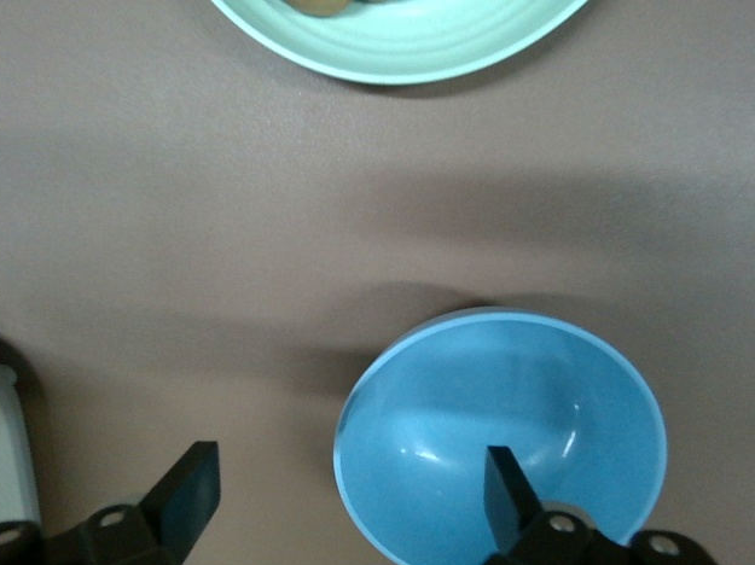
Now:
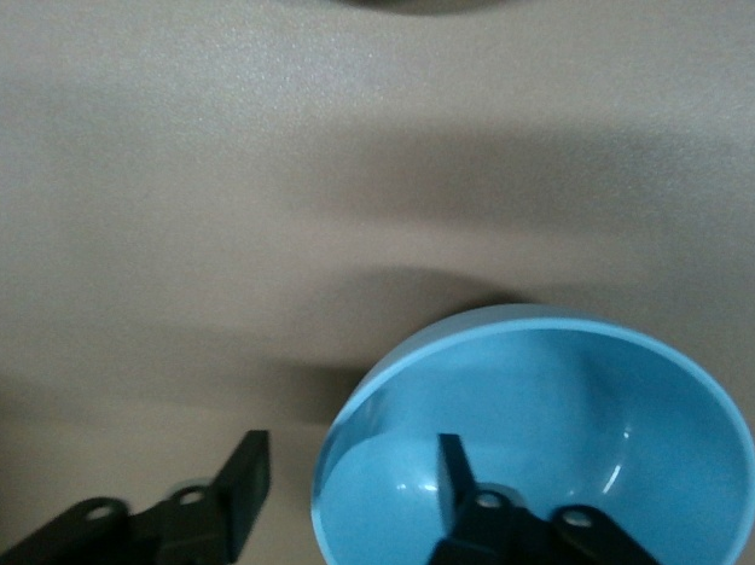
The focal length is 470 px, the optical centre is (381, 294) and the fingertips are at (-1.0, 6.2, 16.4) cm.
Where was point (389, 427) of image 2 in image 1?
[394, 399]
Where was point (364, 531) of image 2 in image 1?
[372, 484]
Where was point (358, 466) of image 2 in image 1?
[368, 430]
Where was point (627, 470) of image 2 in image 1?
[580, 437]
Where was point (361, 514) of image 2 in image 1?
[370, 470]
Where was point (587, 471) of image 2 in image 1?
[551, 438]
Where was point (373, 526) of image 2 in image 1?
[380, 481]
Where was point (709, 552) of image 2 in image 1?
[637, 499]
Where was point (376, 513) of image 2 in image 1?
[382, 470]
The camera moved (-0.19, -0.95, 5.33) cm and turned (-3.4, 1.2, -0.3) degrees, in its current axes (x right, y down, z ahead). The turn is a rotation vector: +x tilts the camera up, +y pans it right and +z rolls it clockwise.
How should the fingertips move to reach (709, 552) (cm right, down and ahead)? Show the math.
Same point in image 1: (637, 499)
Lens distortion: small
Corrected for the turn = (637, 499) rotated by (3.4, -1.2, 0.3) degrees = (618, 466)
Parallax in x = 618 - 709 = -91 px
Pixels from centre = 618 - 381 = 237 px
Depth = (focal length · move right - pixels from centre · move ahead) / parallax = (470 · (-0.19) - 237 · 5.33) / (-91) = (-89.3 - 1263.21) / (-91) = -1352.51 / (-91) = 14.9 cm
Right of the camera = (x - centre x) · depth / focal length = (709 - 381) · 14.9 / 470 = 10.4 cm
Down from the camera = (y - centre y) · depth / focal length = (552 - 294) · 14.9 / 470 = 8.2 cm
Offset = (right, down, depth) - fingertips = (10.4, 8.2, 14.9) - (-1.0, 6.2, 16.4) = (11.4, 2.0, -1.5) cm
Would the fingertips close on that exact spot? no
